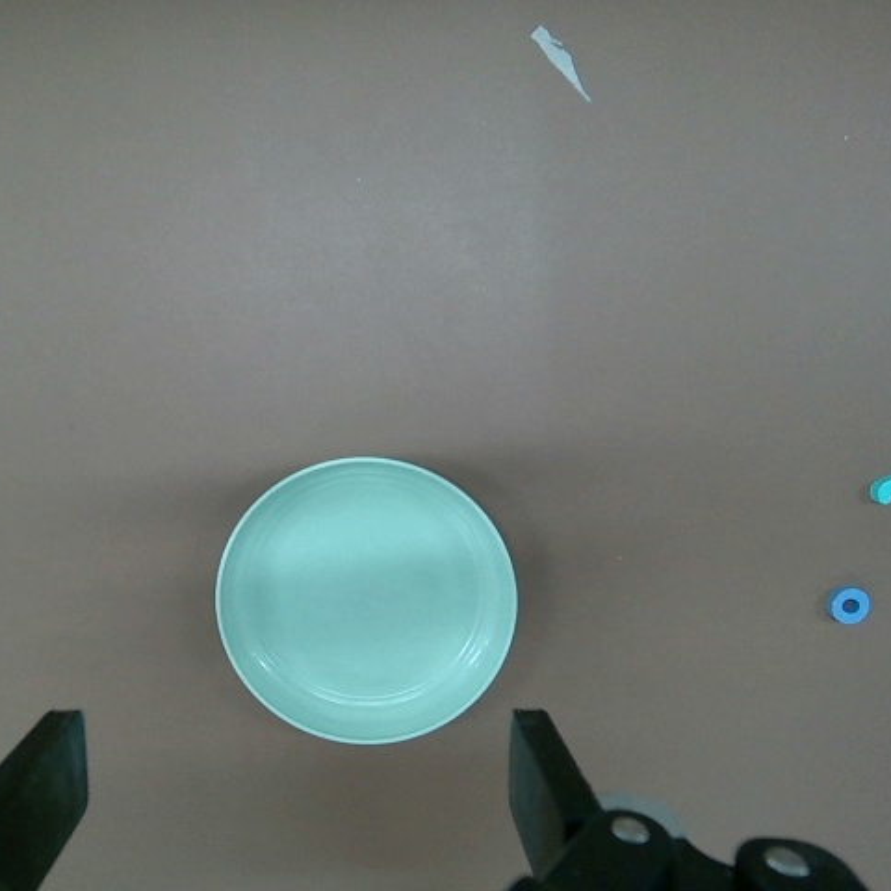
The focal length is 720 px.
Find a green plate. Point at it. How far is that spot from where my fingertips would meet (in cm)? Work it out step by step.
Where the fingertips would meet: at (300, 725), depth ~ 16.4 cm
Green plate: at (366, 585), depth ~ 49.1 cm
Forward = object depth - fingertip depth = 49.1 - 16.4 = 32.7 cm
Right of the fingertips ~ 2.5 cm
Down from the fingertips ~ 2.8 cm
Distance = sqrt(forward**2 + right**2 + down**2) = sqrt(32.7**2 + 2.5**2 + 2.8**2) = 32.9 cm
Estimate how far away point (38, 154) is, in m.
0.464
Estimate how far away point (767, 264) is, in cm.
45.6
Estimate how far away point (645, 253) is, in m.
0.458
